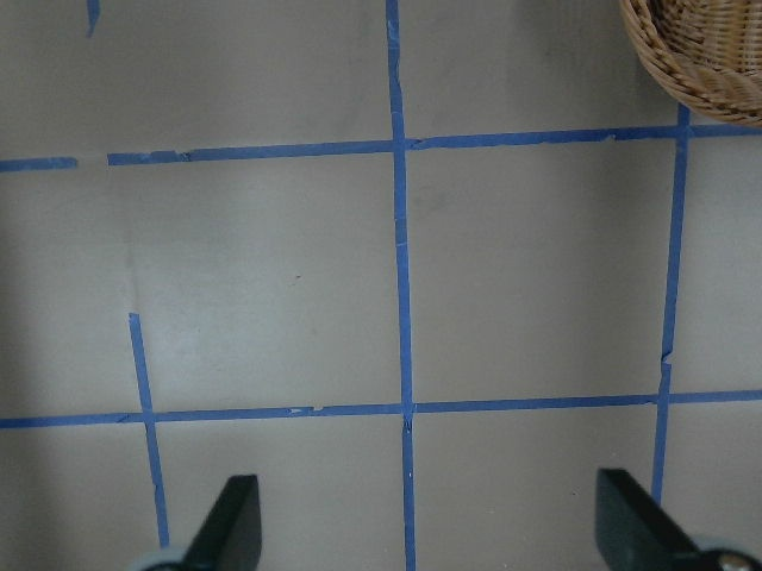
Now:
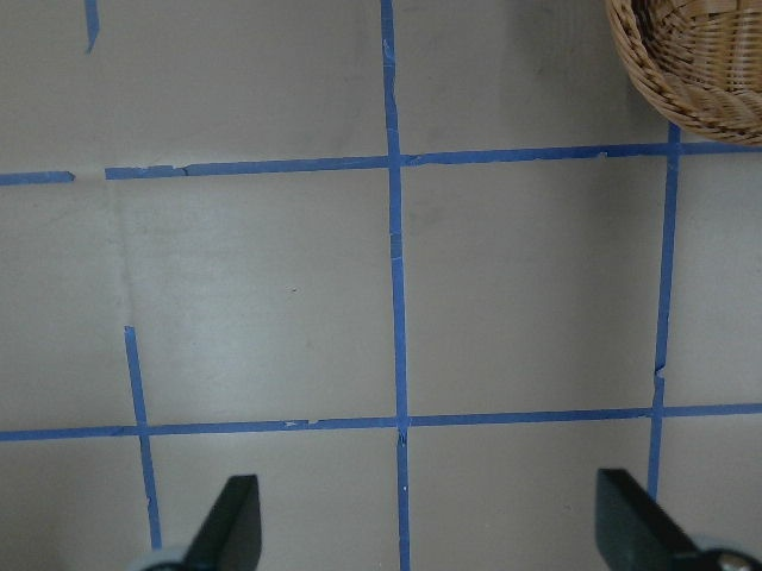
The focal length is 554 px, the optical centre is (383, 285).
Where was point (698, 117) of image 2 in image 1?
[708, 98]
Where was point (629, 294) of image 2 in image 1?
[636, 279]
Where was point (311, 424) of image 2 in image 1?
[316, 410]
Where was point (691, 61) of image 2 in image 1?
[701, 41]
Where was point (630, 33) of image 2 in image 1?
[640, 12]
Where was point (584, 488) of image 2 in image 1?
[589, 474]
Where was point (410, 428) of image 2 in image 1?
[415, 415]
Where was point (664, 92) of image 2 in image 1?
[674, 72]
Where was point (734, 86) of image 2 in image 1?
[745, 67]
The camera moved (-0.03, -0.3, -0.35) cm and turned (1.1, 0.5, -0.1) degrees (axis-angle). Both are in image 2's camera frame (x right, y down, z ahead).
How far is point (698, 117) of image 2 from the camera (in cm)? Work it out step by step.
In image 1: (708, 98)
Lens distortion: small
With the camera's turn undone = (708, 98) rotated by (-1.1, -0.5, 0.1) degrees = (700, 111)
Disparity in y = 111 - 117 = -6 px, too small to triangulate
Estimated depth ≈ 39.3 cm
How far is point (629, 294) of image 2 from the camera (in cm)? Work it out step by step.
In image 1: (636, 279)
Lens distortion: small
With the camera's turn undone = (636, 279) rotated by (-1.1, -0.5, 0.1) degrees = (630, 290)
Disparity in y = 290 - 294 = -4 px, too small to triangulate
Estimated depth ≈ 49.0 cm
